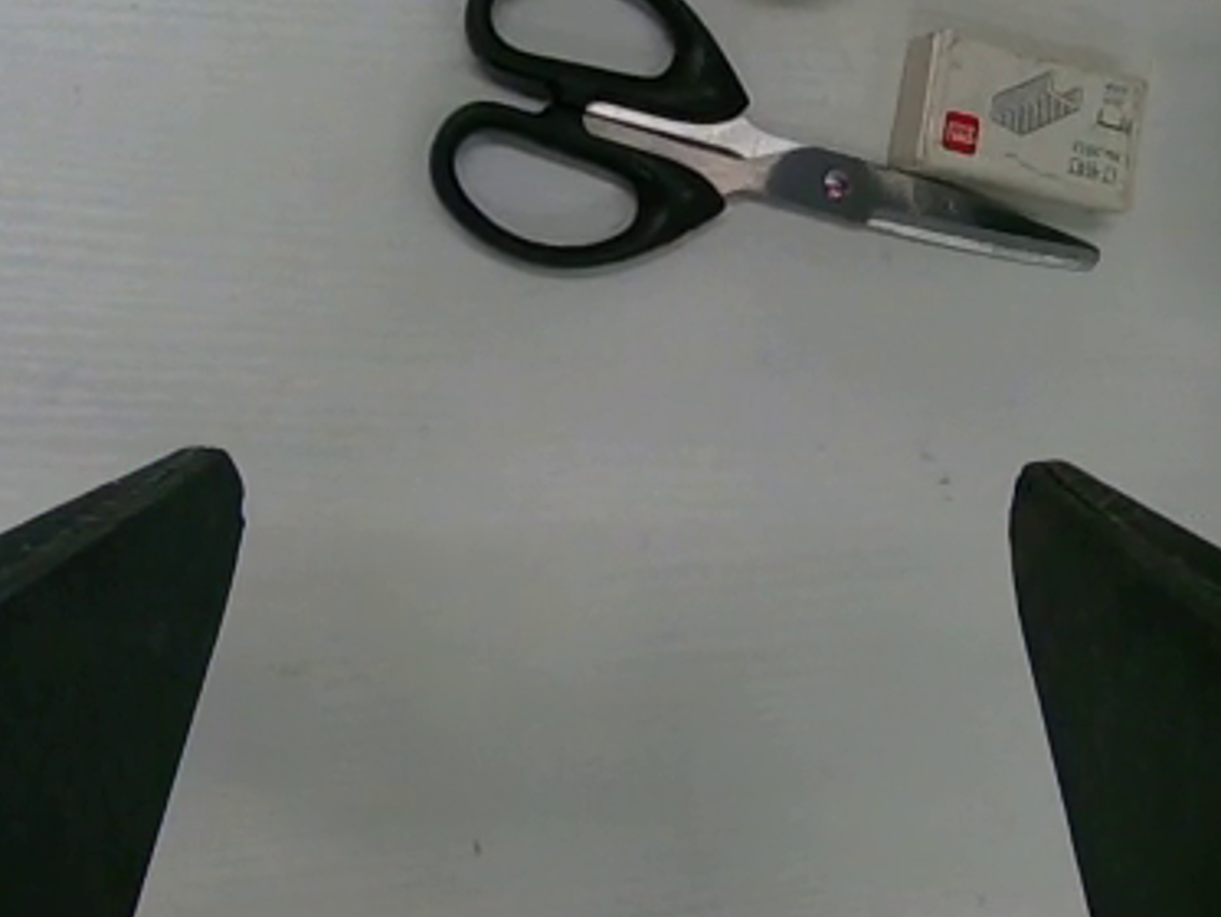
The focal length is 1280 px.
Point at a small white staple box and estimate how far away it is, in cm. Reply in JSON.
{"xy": [993, 119], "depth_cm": 27.7}
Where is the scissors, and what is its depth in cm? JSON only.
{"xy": [672, 135], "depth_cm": 26.7}
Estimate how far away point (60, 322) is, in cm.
24.0
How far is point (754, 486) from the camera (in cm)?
28.4
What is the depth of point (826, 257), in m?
0.284
